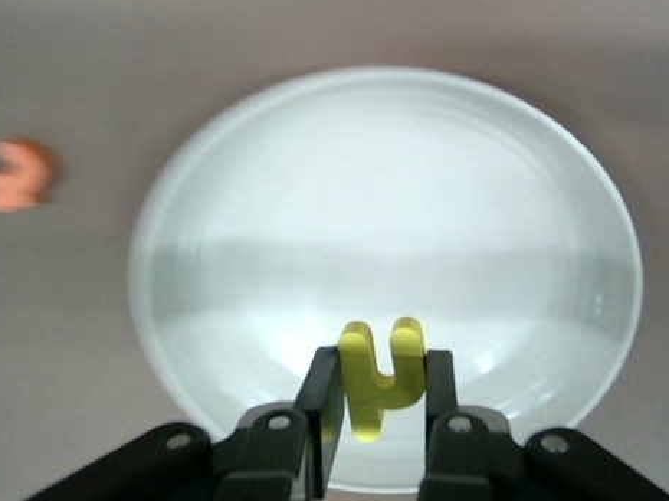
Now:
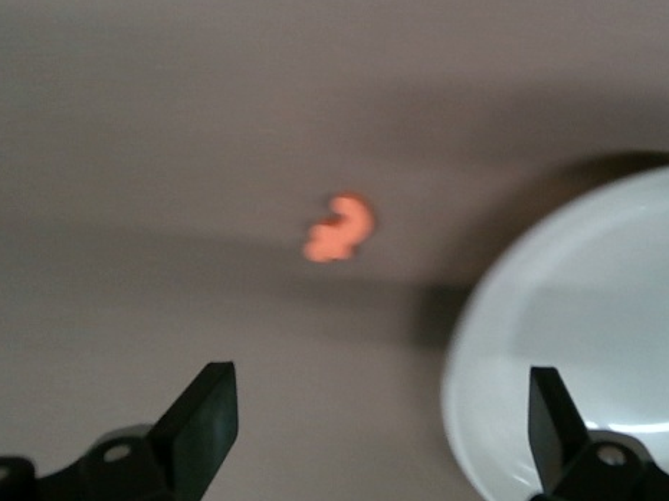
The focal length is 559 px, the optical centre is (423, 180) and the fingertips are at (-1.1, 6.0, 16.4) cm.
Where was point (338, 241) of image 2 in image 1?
[15, 189]
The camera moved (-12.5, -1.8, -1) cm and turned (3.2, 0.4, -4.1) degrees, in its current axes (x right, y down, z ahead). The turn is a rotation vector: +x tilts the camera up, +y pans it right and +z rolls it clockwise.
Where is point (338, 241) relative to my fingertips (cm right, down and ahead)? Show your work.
Same point in image 1: (15, 189)
Lens distortion: small
Without the rotation = (15, 189) rotated by (-3.2, -0.4, 4.1) degrees = (8, 191)
Disparity in x = 8 − 338 = -330 px
Pixels from centre = 8 − 423 = -415 px
Depth = (focal length × move right − pixels from centre × move ahead) / disparity = (559 × (-12.5) − (-415) × (-1)) / (-330) = (-6987.5 − 415) / (-330) = -7402.5 / (-330) = 22.4 cm
Right of the camera = (x − centre x) × depth / focal length = (338 − 423) × 22.4 / 559 = -3.4 cm
Down from the camera = (y − centre y) × depth / focal length = (241 − 180) × 22.4 / 559 = 2.4 cm
From the fingertips = (right, down, depth) − fingertips = (-3.4, 2.4, 22.4) − (-1.1, 6.0, 16.4) = (-2.3, -3.6, 6.0) cm
If I closed now, would that point be between the fingertips? no
